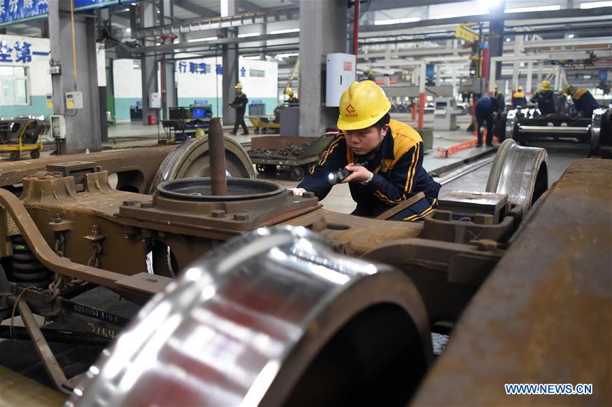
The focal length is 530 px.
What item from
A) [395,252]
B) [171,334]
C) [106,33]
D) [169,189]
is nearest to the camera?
[171,334]

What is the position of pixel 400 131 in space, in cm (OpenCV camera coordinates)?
(49, -37, 273)

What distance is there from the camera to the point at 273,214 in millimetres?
1701

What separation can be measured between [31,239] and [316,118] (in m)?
6.54

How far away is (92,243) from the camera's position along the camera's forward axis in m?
2.02

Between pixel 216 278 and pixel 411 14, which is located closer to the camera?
pixel 216 278

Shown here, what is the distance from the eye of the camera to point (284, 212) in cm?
176

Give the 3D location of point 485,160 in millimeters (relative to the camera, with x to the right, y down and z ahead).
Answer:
(3496, -843, 10297)

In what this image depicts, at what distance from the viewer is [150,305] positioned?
0.75 metres

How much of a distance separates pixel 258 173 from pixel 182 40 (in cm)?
1160

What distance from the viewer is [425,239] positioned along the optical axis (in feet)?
4.64

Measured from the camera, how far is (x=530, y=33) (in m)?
19.9

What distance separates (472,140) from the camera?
1355 centimetres

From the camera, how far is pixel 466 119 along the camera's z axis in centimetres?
2525

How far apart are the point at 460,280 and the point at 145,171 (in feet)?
7.18

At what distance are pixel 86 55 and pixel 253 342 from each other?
11.2 metres

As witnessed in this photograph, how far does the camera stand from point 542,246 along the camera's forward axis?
103 centimetres

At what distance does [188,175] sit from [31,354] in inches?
46.1

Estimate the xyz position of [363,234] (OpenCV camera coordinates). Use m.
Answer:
(0.18, 0.10, 1.66)

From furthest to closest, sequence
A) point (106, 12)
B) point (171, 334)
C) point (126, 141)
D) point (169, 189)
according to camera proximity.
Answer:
1. point (106, 12)
2. point (126, 141)
3. point (169, 189)
4. point (171, 334)

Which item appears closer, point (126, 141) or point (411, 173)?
point (411, 173)

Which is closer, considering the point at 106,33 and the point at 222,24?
the point at 106,33

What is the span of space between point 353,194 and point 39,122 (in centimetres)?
845
